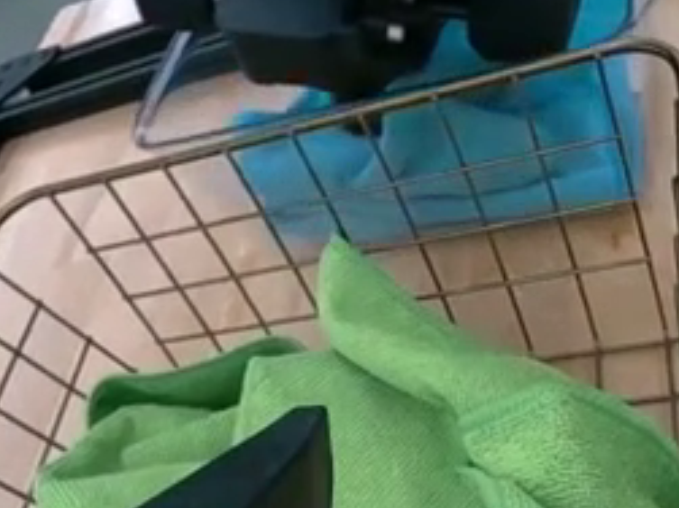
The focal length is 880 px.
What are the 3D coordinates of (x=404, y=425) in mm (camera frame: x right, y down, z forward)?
(24, 61, 308)

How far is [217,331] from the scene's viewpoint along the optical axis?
0.466 m

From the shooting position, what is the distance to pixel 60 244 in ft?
1.927

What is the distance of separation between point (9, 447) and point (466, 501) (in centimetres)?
29.1

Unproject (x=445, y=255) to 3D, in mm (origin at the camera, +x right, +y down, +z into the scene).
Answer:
(52, 1, 425)

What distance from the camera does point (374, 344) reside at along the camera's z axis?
31.1cm

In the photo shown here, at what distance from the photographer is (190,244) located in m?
0.524

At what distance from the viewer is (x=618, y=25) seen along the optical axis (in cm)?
45.3

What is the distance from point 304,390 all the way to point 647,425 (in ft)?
0.413

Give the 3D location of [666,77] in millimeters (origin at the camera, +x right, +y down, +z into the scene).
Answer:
(167, -90, 434)

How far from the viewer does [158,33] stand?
2.230ft

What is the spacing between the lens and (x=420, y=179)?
378 mm

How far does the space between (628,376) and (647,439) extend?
9.2cm

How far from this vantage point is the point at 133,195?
588 millimetres

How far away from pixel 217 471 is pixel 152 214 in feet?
1.602

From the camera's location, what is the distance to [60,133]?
68.3 cm

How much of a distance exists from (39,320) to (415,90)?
321 mm

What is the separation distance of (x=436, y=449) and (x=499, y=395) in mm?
40
